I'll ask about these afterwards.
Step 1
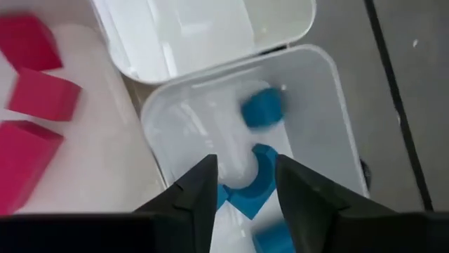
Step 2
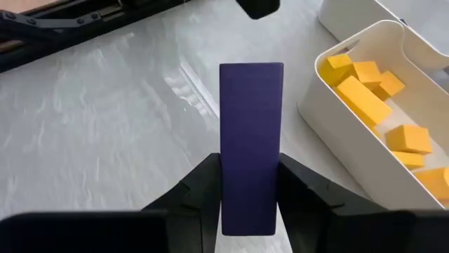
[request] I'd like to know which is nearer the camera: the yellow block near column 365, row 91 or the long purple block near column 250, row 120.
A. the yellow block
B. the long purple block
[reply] B. the long purple block
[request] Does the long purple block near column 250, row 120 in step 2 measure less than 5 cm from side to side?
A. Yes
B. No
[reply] A. Yes
